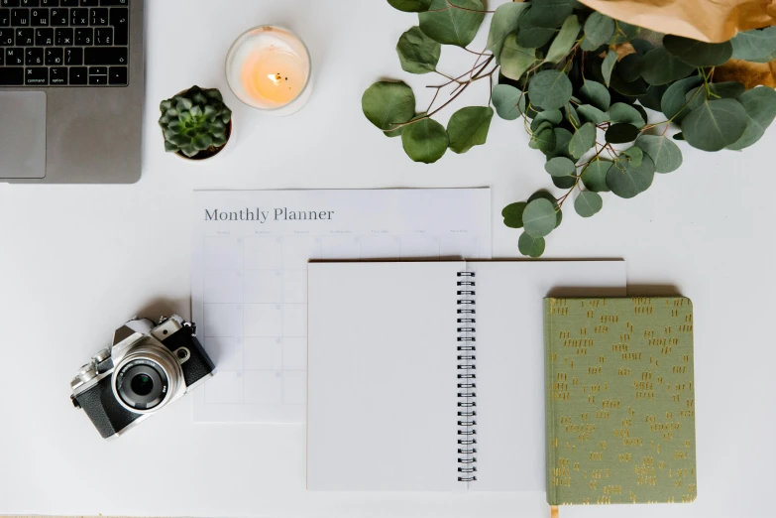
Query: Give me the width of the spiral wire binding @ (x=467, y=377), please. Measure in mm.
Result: Just about 16 millimetres.
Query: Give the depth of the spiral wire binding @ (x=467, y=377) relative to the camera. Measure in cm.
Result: 62.1 centimetres from the camera.
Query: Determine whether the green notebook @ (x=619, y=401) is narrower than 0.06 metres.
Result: No.
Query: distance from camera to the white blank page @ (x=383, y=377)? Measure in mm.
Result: About 623 millimetres.
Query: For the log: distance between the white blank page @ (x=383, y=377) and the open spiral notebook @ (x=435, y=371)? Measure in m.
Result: Approximately 0.049 metres.
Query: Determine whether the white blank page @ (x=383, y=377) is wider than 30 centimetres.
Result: No.
